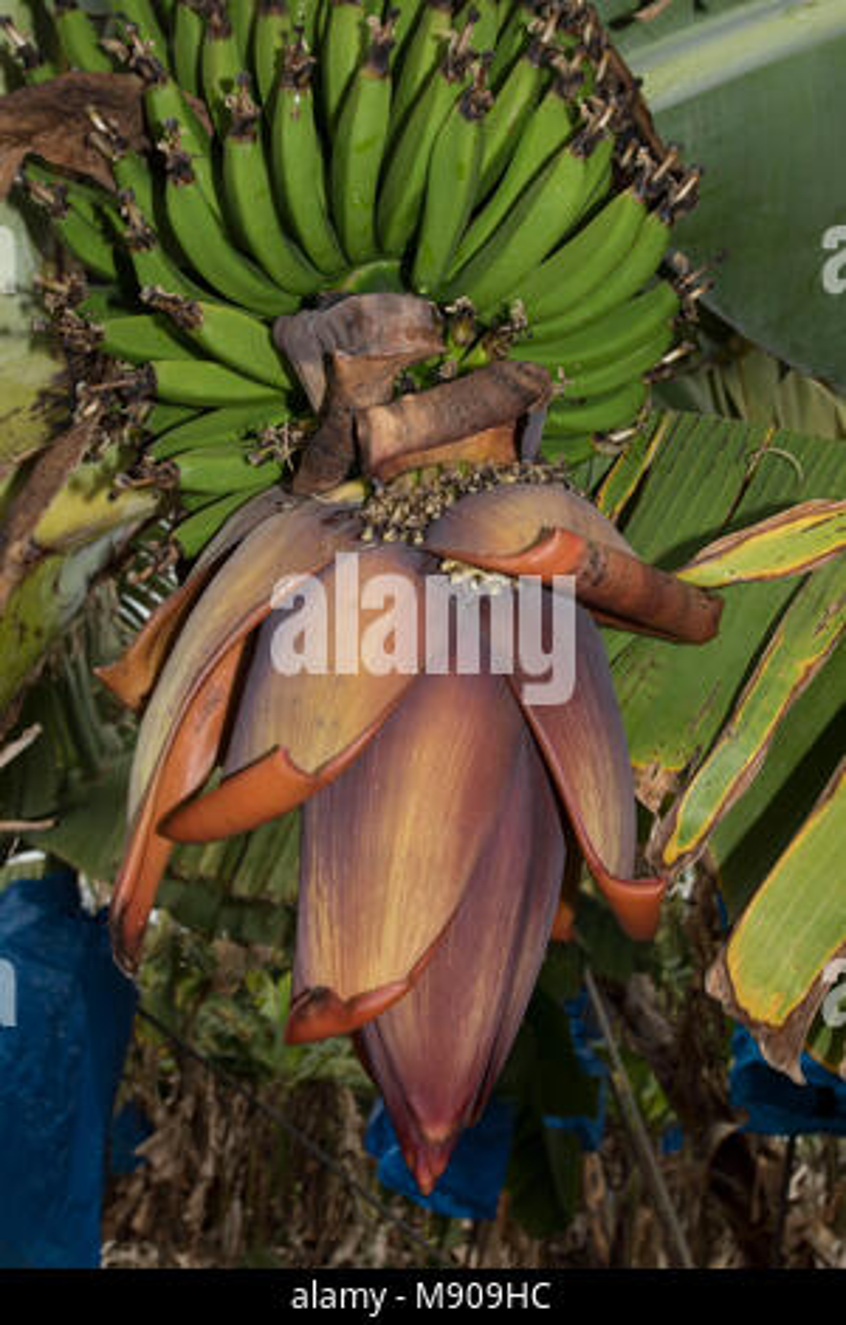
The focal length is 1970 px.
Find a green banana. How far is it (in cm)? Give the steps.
Location: (362, 150)
Edge pixels: (351, 260), (376, 26)
Size in the image = √((376 − 351)² + (260 − 26)²) = 235 px
Actual size ≈ 11.0 cm
Depth = focal length × actual size / size in the image = 1970 × 11.0 / 235 = 92.2 cm
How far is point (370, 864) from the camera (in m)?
0.853
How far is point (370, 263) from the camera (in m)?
0.953
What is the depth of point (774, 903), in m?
0.972
